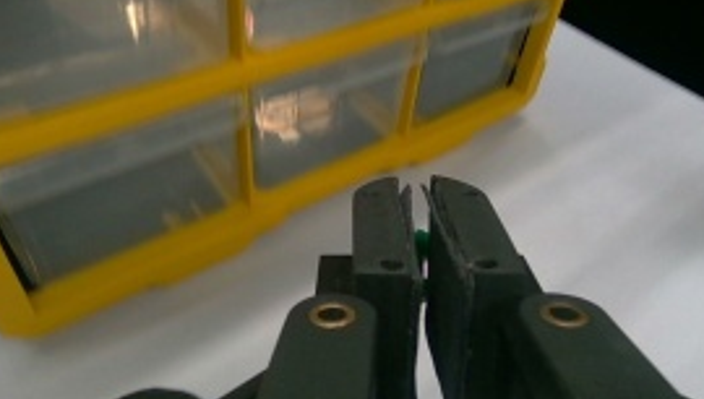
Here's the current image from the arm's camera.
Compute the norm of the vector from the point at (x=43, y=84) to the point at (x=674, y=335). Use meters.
0.342 m
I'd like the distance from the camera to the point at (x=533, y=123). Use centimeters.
45.8 cm
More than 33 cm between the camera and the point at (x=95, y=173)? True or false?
false
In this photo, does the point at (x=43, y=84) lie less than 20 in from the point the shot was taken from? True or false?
true
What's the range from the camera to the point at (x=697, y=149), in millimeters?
451 mm
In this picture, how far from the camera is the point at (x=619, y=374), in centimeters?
6.1 cm
